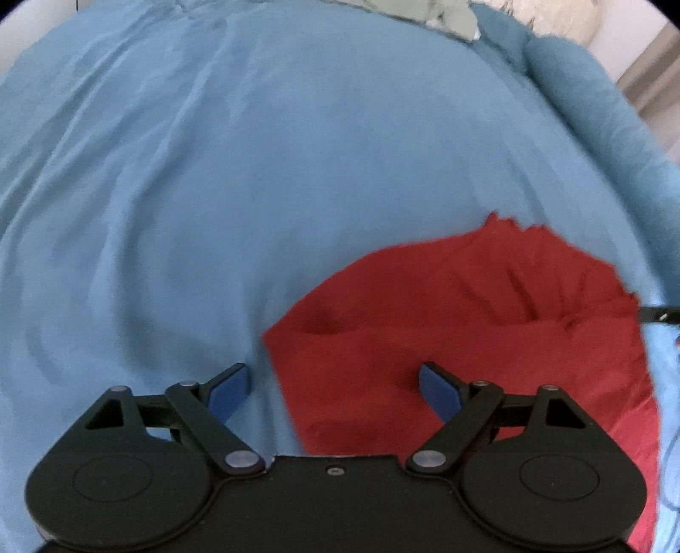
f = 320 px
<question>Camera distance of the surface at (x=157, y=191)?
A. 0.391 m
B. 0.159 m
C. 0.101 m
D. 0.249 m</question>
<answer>B</answer>
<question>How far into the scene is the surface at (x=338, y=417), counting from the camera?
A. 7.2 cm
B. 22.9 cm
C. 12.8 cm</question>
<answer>C</answer>
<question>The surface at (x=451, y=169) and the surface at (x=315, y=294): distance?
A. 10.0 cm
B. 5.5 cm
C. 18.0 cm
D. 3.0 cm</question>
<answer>C</answer>
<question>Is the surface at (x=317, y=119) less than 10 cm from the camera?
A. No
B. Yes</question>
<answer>A</answer>
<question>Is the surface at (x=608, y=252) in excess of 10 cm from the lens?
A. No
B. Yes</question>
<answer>B</answer>
